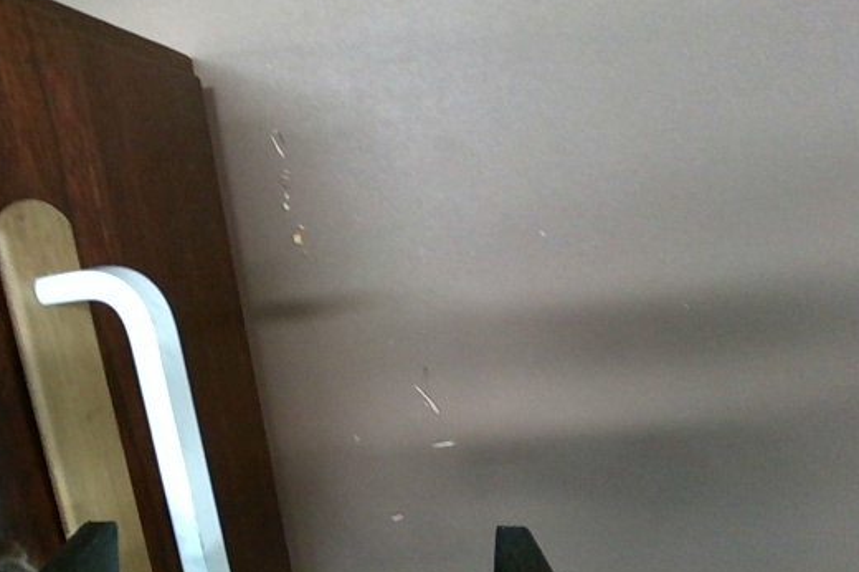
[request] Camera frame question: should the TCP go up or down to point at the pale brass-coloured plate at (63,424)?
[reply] up
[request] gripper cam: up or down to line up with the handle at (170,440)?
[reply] up
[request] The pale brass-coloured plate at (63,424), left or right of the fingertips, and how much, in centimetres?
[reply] left by 6.5
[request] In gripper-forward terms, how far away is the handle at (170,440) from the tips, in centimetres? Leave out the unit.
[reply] 0.7
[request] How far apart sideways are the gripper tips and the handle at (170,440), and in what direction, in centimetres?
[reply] left by 3.7
